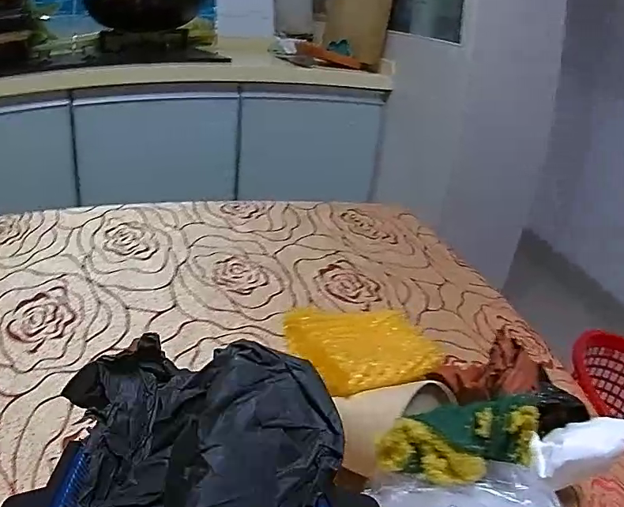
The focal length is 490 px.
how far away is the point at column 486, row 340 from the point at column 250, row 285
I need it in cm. about 20.5 centimeters
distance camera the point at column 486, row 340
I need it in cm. about 39.0 centimeters
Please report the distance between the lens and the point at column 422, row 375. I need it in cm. about 23.3 centimeters
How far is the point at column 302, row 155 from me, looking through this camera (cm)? about 116.6 centimeters
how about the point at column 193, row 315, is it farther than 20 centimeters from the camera yes
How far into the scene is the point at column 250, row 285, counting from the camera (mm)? about 401 millimeters
